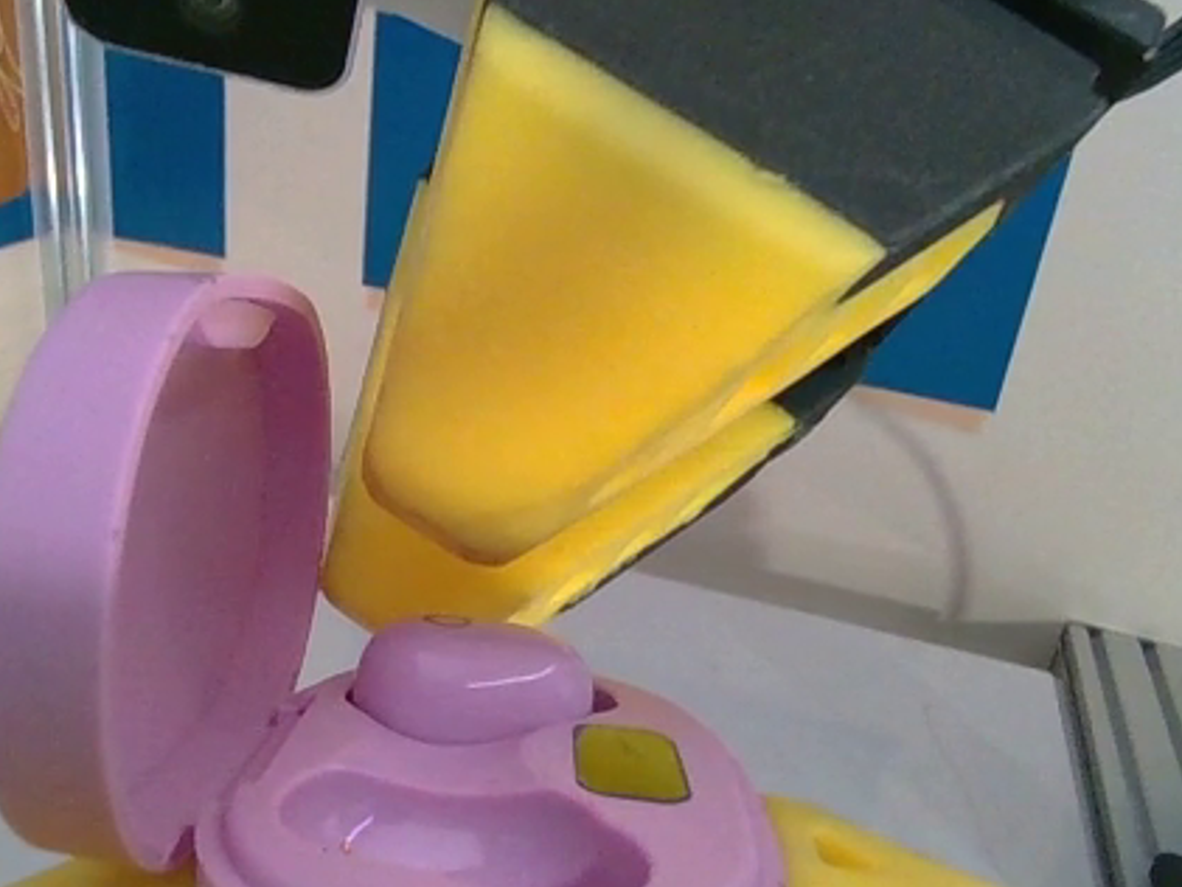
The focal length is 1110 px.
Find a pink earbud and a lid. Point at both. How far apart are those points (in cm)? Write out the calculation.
Pink earbud: at (439, 677), depth ≈ 8.8 cm
Lid: at (158, 478), depth ≈ 8.1 cm
Difference across the image ≈ 2.6 cm
Depth difference = 8.8 - 8.1 = 0.7 cm
Total distance = √(difference across the image² + depth difference²) = √(2.6² + 0.7²) = 2.7 cm
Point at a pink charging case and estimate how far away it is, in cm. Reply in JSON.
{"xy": [602, 865], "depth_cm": 7.2}
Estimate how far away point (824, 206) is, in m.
0.080
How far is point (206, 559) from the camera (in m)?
0.093
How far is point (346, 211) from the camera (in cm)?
75.2
